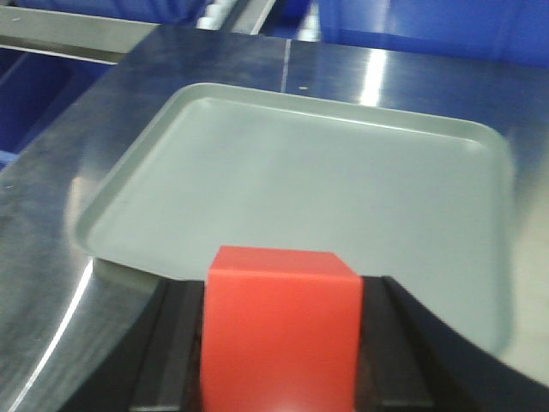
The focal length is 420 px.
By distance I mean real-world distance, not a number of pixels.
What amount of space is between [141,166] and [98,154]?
5.3 cm

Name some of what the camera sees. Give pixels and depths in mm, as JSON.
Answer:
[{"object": "red block", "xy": [280, 331], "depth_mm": 92}]

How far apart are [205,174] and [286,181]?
0.248ft

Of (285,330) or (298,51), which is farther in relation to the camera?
(298,51)

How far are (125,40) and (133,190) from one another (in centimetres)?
33.0

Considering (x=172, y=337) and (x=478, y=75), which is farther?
(x=478, y=75)

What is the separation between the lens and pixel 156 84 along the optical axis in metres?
0.506

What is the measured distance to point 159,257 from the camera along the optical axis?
1.092 feet

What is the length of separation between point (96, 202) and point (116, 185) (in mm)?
24

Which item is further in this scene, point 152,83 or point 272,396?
point 152,83

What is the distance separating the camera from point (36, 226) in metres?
0.371

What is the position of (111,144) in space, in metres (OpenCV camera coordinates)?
(-0.166, -0.048, 0.432)

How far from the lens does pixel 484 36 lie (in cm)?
48.0

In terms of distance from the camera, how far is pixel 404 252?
0.322 metres

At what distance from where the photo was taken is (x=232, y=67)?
1.700ft

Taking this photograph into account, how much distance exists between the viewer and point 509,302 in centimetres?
29.0

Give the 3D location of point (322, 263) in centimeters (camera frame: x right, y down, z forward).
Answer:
(1.1, 1.8, 10.3)

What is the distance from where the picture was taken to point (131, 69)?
0.532m
